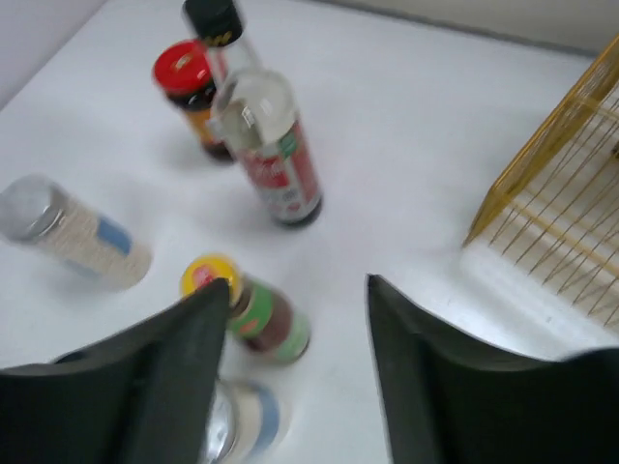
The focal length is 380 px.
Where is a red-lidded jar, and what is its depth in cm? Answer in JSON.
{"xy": [181, 72], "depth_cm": 36.5}
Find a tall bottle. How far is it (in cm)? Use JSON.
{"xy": [254, 105], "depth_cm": 26.9}
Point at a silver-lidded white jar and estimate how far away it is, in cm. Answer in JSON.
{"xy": [42, 217], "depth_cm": 30.6}
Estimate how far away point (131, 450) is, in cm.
7.0
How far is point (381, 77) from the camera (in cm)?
49.9
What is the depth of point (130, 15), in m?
0.646
